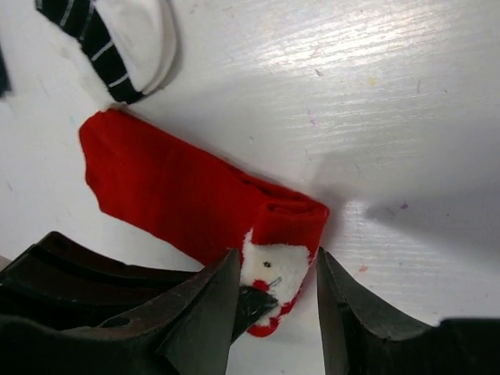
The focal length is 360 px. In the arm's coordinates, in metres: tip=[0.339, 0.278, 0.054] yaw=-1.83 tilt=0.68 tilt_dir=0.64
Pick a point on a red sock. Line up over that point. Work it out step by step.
Red sock: at (150, 180)
Spot straight below the gripper: (299, 241)
Offset right in the picture ≈ -0.109 m
Offset up in the picture ≈ 0.005 m
Picture right, in the arm's axes = (cos(yaw), sin(yaw)) = (cos(-1.83), sin(-1.83)) = (-0.256, -0.967)
Picture up, in the arm's axes = (-sin(yaw), cos(yaw)) = (0.967, -0.256)
Move = offset right × picture right + offset up × picture up = -0.109 × (-0.256, -0.967) + 0.005 × (0.967, -0.256) = (0.033, 0.104) m
New position = tip + move = (0.339, 0.278) + (0.033, 0.104) = (0.372, 0.382) m
Distance to move = √(0.033² + 0.104²) = 0.109 m
Already lined up (within 0.02 m)? 0.109 ≥ 0.02, so no
